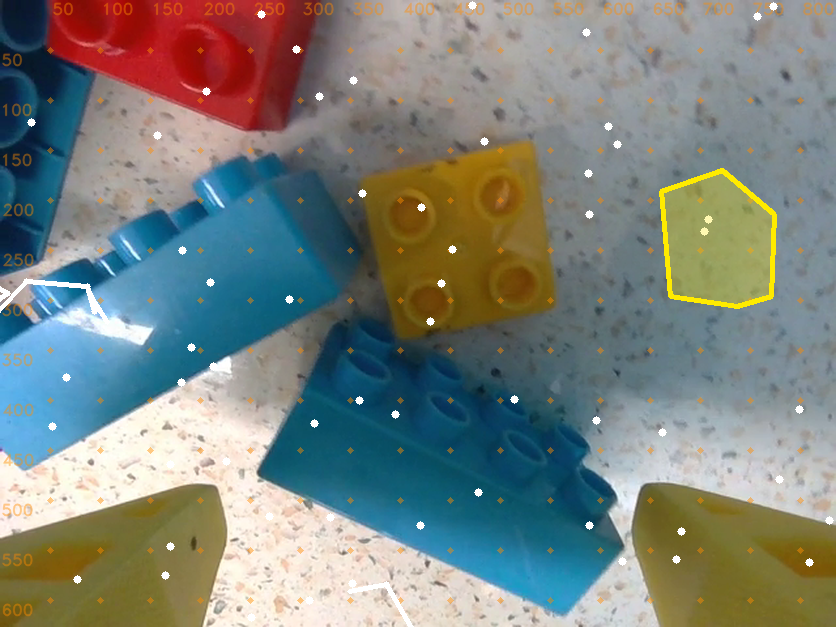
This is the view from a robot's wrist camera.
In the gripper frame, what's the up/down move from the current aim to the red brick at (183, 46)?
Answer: up 75 mm
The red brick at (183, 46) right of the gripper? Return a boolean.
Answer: false
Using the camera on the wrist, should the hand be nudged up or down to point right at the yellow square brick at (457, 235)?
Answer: up
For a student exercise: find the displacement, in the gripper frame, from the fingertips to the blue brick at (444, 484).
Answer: right 3 mm, then up 9 mm, then back 3 mm
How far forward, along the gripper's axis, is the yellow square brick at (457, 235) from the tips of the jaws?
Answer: 22 mm
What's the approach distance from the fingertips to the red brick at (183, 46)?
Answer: 13 mm
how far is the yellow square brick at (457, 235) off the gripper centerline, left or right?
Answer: right 5 mm
